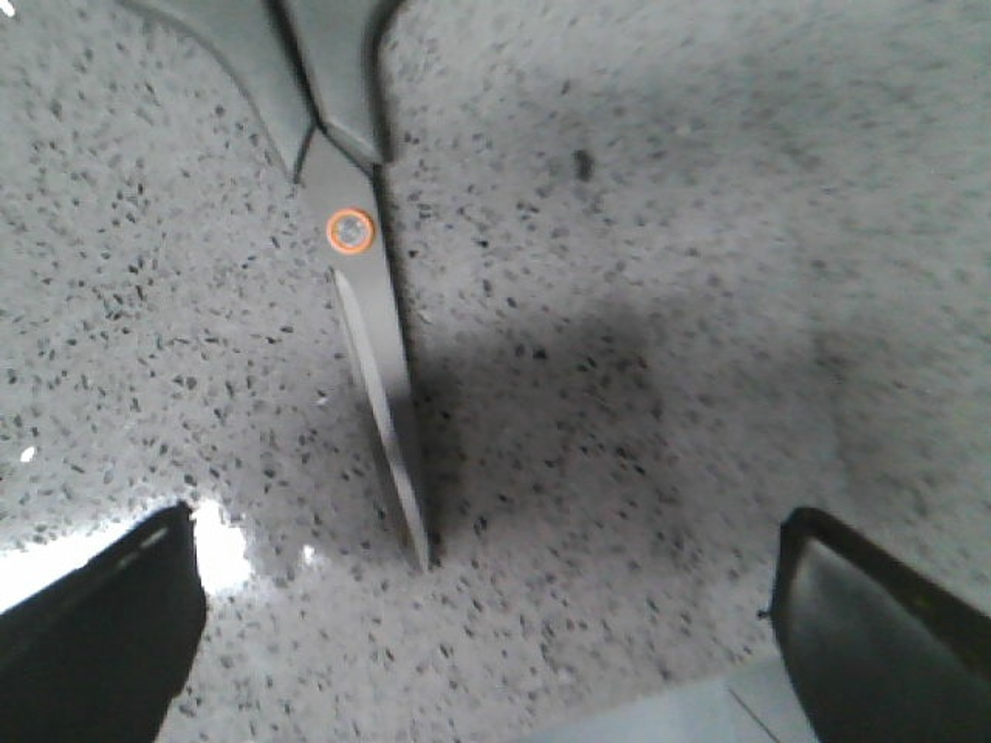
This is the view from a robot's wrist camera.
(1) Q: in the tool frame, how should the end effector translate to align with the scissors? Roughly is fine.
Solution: 5cm to the left; 7cm up
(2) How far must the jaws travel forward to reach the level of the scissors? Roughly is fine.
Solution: 9cm
